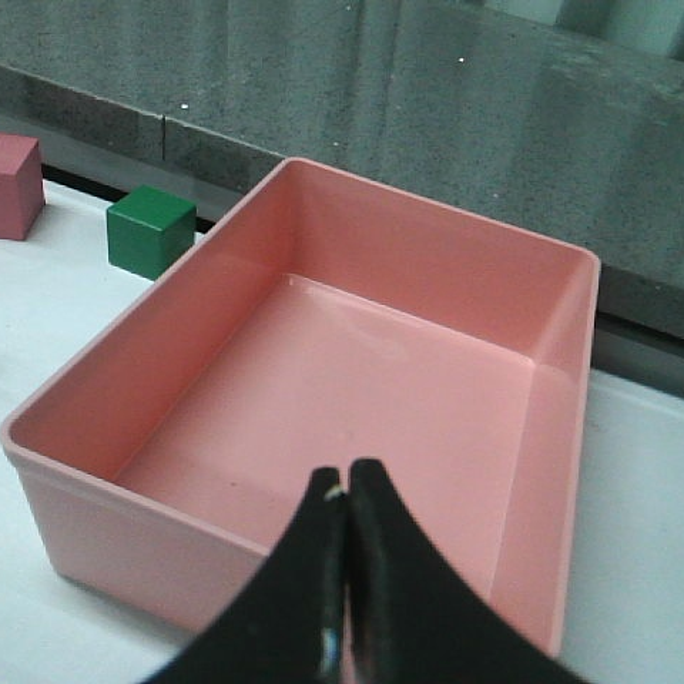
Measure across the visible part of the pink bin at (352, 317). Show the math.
True size ≈ 25.7 cm
Edge pixels: (56, 375), (580, 428)
Apparent size = √((580 − 56)² + (428 − 375)²) = 527 px
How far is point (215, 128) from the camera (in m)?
0.55
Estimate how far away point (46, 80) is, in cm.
56.3
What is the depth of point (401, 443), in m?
0.46
